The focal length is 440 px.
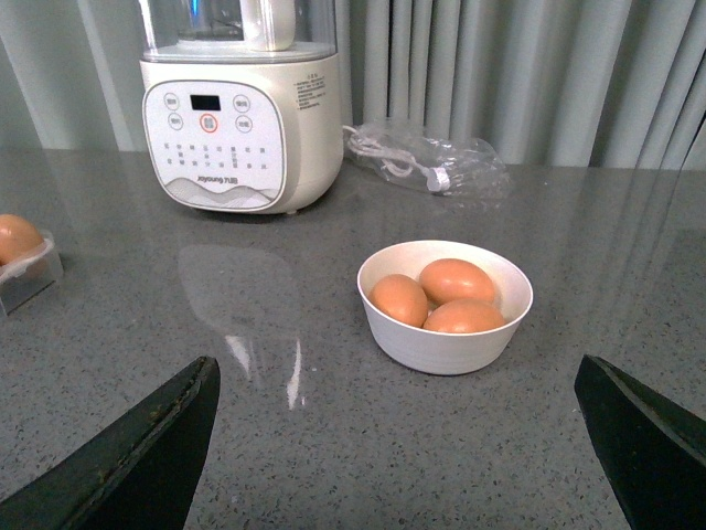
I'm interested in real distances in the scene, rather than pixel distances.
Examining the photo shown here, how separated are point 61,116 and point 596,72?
0.857 m

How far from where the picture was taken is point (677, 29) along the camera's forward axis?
22.18 inches

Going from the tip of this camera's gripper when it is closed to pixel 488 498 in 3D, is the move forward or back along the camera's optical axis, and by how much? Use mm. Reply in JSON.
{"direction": "forward", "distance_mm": 119}

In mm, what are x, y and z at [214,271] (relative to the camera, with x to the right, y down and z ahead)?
(-129, 1, 406)

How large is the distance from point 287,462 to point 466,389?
0.120 m

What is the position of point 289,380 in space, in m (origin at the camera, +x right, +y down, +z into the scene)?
(-0.042, 0.072, 0.288)

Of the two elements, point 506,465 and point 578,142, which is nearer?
point 506,465

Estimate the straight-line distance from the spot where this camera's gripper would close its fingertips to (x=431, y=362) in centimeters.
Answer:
18.6

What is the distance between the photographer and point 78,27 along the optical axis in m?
0.665

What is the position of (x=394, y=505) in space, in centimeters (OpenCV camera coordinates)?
(2.0, 11.6, 21.6)

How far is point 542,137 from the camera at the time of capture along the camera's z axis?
68.6 cm

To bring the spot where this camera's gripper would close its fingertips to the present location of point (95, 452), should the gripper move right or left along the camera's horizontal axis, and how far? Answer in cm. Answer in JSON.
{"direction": "left", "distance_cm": 4.9}

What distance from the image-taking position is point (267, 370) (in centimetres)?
29.6

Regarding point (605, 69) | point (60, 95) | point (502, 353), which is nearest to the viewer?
point (502, 353)

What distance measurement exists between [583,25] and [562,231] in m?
0.324

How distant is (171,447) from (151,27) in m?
0.465

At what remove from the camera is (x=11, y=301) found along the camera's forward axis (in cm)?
35.1

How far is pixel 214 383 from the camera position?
0.100m

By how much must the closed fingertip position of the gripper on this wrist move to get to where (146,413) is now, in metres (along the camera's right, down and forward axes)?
(-0.045, 0.003, -0.022)

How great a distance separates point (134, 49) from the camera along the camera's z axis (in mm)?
685

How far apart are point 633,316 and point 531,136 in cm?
41.6

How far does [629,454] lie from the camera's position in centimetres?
8.3

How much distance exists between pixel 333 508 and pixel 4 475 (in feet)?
0.573

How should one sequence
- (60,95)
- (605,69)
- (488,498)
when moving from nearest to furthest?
(488,498) < (605,69) < (60,95)

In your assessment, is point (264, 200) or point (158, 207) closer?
point (264, 200)

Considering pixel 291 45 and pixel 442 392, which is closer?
pixel 442 392

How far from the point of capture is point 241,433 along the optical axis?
0.252 meters
